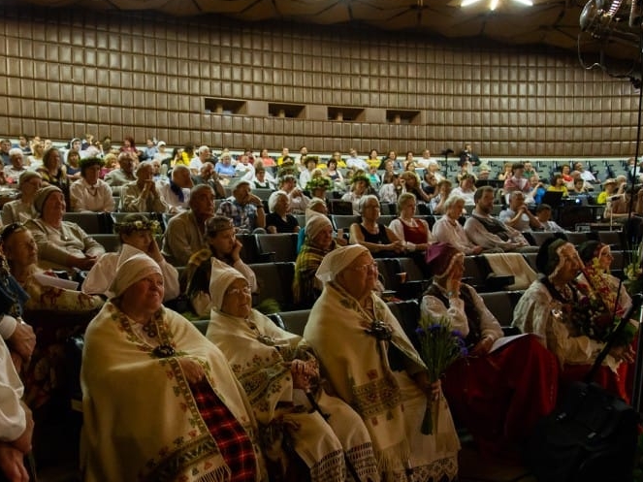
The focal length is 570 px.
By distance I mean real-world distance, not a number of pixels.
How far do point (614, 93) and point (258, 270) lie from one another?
16.6 m

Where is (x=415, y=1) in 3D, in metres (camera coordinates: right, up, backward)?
(1.97, 5.22, -13.71)

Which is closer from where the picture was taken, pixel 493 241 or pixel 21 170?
pixel 493 241

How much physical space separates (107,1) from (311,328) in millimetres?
11638

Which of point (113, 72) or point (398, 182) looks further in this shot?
point (113, 72)

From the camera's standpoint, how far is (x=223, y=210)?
5397 mm

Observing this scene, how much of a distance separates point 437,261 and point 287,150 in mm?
10641

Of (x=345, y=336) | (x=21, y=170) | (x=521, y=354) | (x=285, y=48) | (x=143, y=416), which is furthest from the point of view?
(x=285, y=48)

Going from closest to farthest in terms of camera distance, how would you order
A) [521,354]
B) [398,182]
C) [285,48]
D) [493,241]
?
[521,354], [493,241], [398,182], [285,48]

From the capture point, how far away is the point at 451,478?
2.70m

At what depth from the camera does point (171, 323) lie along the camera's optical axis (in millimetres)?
2250

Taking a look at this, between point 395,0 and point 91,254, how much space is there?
11.6 m

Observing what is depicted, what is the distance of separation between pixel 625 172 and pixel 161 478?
656 inches

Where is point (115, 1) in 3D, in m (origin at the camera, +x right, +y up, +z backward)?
(-4.32, 4.97, -12.00)

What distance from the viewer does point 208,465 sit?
6.13 feet

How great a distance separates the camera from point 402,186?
973cm

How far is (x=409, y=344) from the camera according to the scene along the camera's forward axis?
9.26 ft

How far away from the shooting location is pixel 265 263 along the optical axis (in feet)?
14.6

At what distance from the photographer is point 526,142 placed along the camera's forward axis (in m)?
17.5

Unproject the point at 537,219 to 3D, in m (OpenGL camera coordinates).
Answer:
(2.59, 0.22, -7.57)

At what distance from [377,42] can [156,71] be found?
606 cm

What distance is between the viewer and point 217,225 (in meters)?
3.38

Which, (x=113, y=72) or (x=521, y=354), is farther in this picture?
(x=113, y=72)
